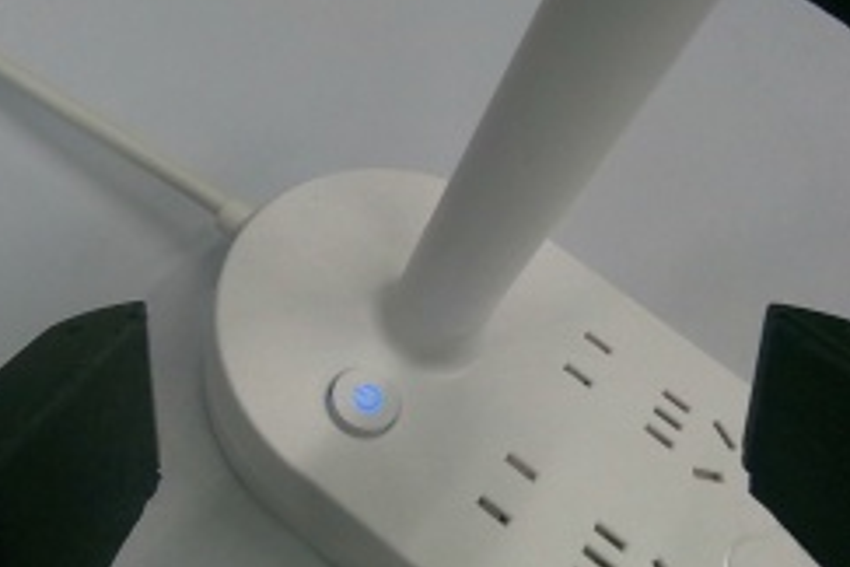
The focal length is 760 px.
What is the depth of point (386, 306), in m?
0.179
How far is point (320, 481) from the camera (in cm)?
15.6
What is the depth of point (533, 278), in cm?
20.1
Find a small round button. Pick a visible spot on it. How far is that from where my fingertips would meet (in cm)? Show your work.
Where the fingertips would meet: pixel (446, 345), depth: about 11.4 cm
Small round button: pixel (362, 400), depth: about 16.5 cm
Forward = object depth - fingertip depth = 16.5 - 11.4 = 5.1 cm
Right of the fingertips: about -1.4 cm
Down from the fingertips: about 1.6 cm
Straight-line distance = sqrt(forward^2 + right^2 + down^2) = sqrt(5.1^2 + (-1.4)^2 + 1.6^2) = 5.5 cm
